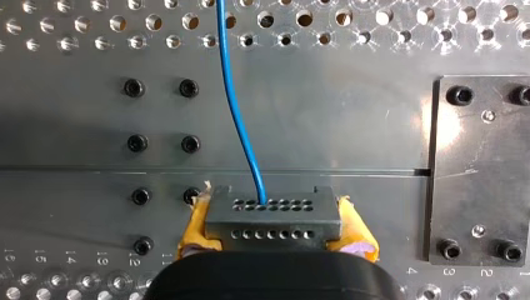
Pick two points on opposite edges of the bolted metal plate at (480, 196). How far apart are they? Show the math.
Physical size ≈ 9.8 cm
Edges: (478, 264), (484, 76)
Size in pixels = √((484 − 478)² + (264 − 76)²) = 188 px
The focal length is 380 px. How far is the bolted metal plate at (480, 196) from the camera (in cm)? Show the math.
Distance from the camera = focal length × physical size ÷ size in pixels = 380 × 9.8 ÷ 188 = 19.8 cm
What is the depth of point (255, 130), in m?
0.206
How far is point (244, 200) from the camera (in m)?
0.126
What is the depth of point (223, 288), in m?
0.076
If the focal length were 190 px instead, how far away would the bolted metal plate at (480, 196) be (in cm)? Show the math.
Distance from the camera = focal length × physical size ÷ size in pixels = 190 × 9.8 ÷ 188 = 9.9 cm
